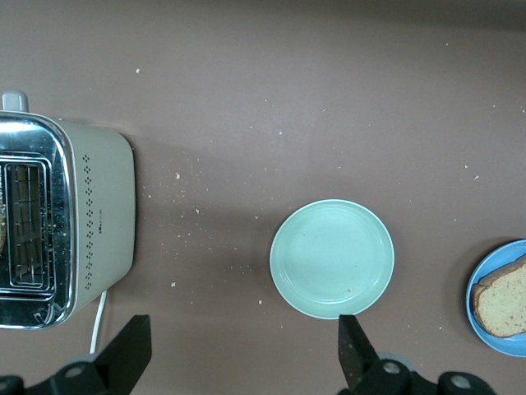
Which direction, left or right, in the camera's frame, would you tell someone to slide the toaster so it sits level with the gripper side to side?

right

Which edge of the toaster, left or right as the camera sees it, should a person grab to hold it at the end farthest from the gripper?

left

